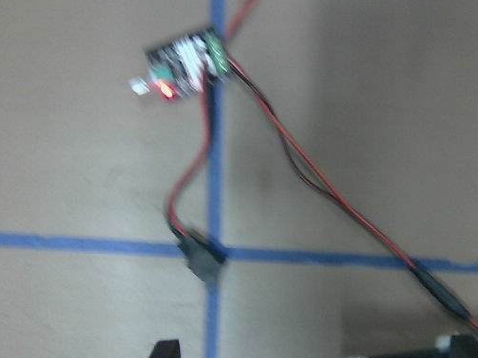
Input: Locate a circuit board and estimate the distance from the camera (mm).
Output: <184, 65>, 293 millimeters
